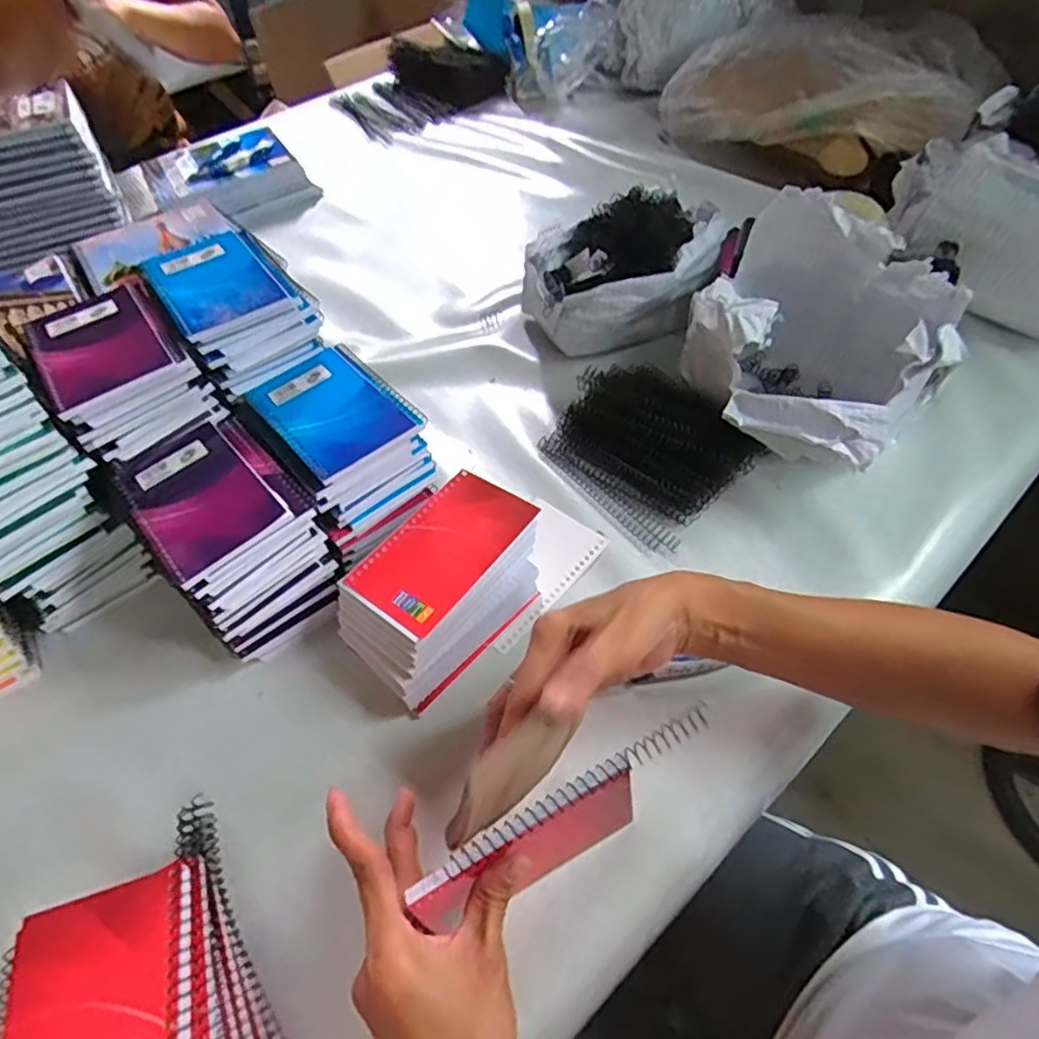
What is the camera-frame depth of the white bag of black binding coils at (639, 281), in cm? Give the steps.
Opposite edges: (532, 320), (728, 220)
Actual span across the line of sight ~ 22.2 cm
Span in the image = sqrt((728 - 532)**2 + (320 - 220)**2) = 220 px
Focal length ~ 640 px
Depth = focal length * actual span / span in the image = 640 * 22.2 / 220 = 64.6 cm
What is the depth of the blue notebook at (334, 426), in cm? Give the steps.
Opposite edges: (244, 396), (424, 424)
Actual span across the line of sight ~ 14.0 cm
Span in the image = sqrt((424 - 244)**2 + (424 - 396)**2) = 182 px
Depth = focal length * actual span / span in the image = 640 * 14.0 / 182 = 49.2 cm
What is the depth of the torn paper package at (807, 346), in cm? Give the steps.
Opposite edges: (888, 228), (731, 425)
Actual span across the line of sight ~ 21.6 cm
Span in the image = sqrt((888 - 731)**2 + (425 - 228)**2) = 252 px
Depth = focal length * actual span / span in the image = 640 * 21.6 / 252 = 54.9 cm
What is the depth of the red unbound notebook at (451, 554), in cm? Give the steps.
Opposite edges: (499, 487), (381, 613)
Actual span across the line of sight ~ 12.5 cm
Span in the image = sqrt((499 - 381)**2 + (613 - 487)**2) = 173 px
Depth = focal length * actual span / span in the image = 640 * 12.5 / 173 = 46.2 cm
